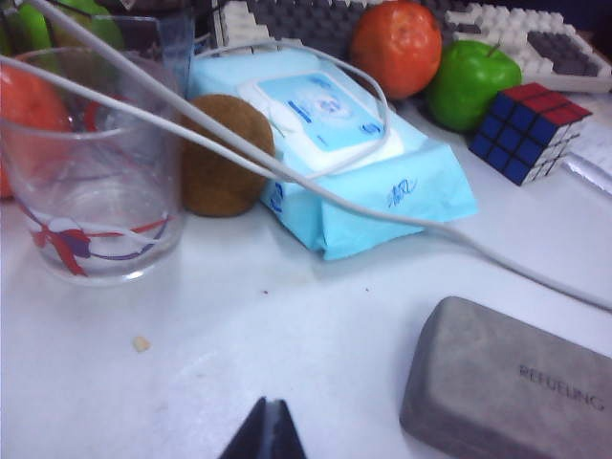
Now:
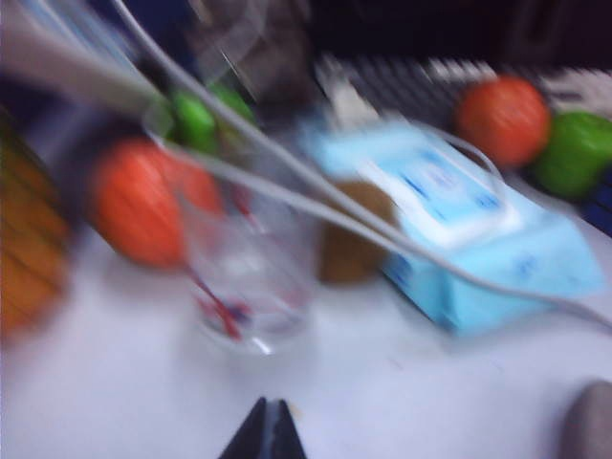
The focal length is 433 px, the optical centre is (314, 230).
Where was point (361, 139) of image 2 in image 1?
[248, 59]
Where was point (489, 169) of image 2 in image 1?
[377, 96]
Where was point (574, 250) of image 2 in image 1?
[448, 175]
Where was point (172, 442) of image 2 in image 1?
out of view
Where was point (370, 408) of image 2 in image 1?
[230, 337]
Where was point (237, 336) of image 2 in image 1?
[76, 267]
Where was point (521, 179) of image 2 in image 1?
[416, 111]
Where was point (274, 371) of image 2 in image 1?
[126, 305]
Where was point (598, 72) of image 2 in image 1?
[501, 7]
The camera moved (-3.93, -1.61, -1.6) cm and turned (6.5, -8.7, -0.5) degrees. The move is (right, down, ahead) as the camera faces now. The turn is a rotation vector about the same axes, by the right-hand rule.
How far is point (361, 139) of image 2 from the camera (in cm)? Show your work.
In image 1: (248, 59)
Lens distortion: small
With the camera's turn undone = (248, 59) rotated by (-6.5, 8.7, 0.5) degrees = (317, 115)
Shift in x = 317 - 361 = -44 px
Pixels from centre = 317 - 314 = 3 px
Depth = (focal length * move right - pixels from centre * move ahead) / shift = (433 * (-3.93) - 3 * (-1.6)) / (-44) = (-1701.69 - (-4.8)) / (-44) = -1696.89 / (-44) = 38.6 cm
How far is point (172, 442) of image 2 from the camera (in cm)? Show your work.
In image 1: out of view, so can't triangulate
Estimated depth ~ 21.0 cm
